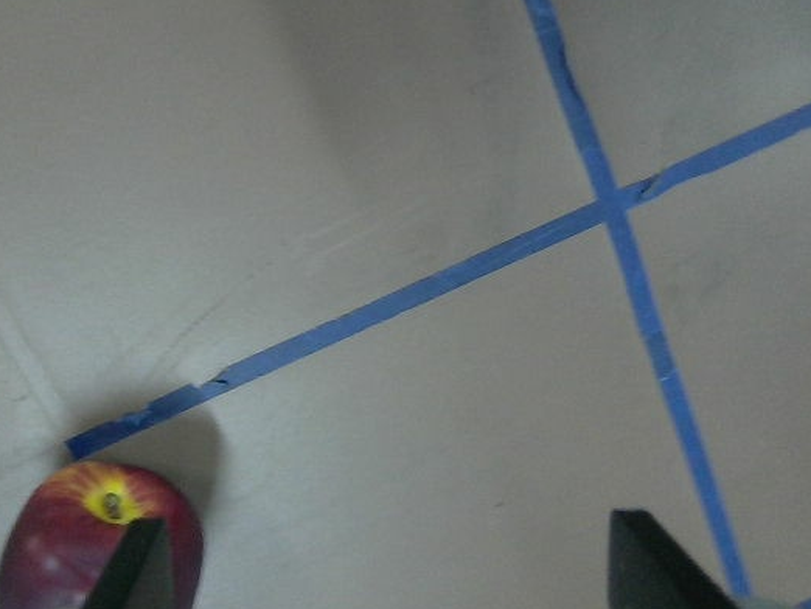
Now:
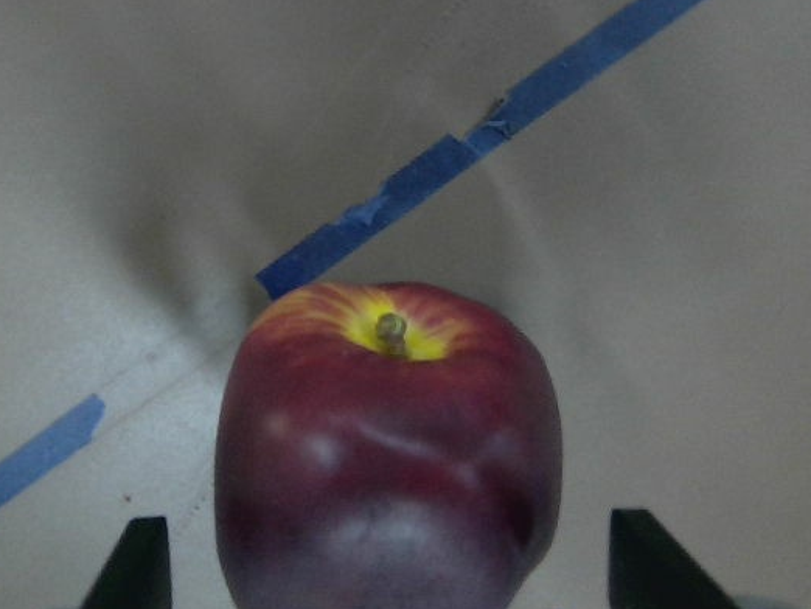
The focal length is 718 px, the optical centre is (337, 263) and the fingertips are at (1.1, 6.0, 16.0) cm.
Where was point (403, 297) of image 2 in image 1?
[131, 480]
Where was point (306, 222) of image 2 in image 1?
[100, 418]
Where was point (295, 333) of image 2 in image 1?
[57, 495]
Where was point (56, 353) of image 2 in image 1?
out of view
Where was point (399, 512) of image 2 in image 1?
[79, 602]
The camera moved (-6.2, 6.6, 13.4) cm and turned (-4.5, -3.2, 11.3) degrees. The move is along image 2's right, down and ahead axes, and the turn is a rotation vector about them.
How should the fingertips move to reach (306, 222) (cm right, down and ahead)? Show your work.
In image 1: (100, 418)
Lens distortion: small
Without the rotation = (100, 418) rotated by (4.5, 3.2, -11.3) degrees = (175, 396)
Disparity in y = 396 - 222 = 174 px
Pixels from centre = 396 - 263 = 133 px
Depth = (focal length × move down - pixels from centre × move ahead) / disparity = (718 × 6.6 - 133 × 13.4) / 174 = (4738.8 - 1782.2) / 174 = 2956.6 / 174 = 17.0 cm
Right of the camera = (x - centre x) × depth / focal length = (306 - 337) × 17.0 / 718 = -0.7 cm
Down from the camera = (y - centre y) × depth / focal length = (222 - 263) × 17.0 / 718 = -1.0 cm
Offset = (right, down, depth) - fingertips = (-0.7, -1.0, 17.0) - (1.1, 6.0, 16.0) = (-1.8, -7.0, 1.0) cm
Between the fingers? no
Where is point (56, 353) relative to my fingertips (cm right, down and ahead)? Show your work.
In image 1: out of view, so can't triangulate
Depth by eye ≈ 17.6 cm
Right of the camera = (x - centre x) × depth / focal length = (56 - 337) × 17.6 / 718 = -6.9 cm
Down from the camera = (y - centre y) × depth / focal length = (353 - 263) × 17.6 / 718 = 2.2 cm
Offset = (right, down, depth) - fingertips = (-6.9, 2.2, 17.6) - (1.1, 6.0, 16.0) = (-8.0, -3.8, 1.6) cm
Between the fingers? no
